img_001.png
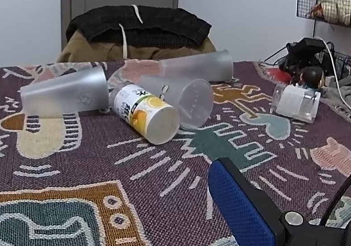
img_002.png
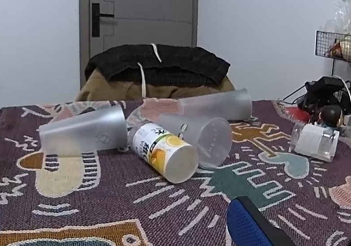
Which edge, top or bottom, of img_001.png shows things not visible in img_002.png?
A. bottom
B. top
A

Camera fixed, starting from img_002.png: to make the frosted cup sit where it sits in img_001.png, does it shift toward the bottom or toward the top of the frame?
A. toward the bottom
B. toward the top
B

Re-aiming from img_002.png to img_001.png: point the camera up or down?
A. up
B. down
B

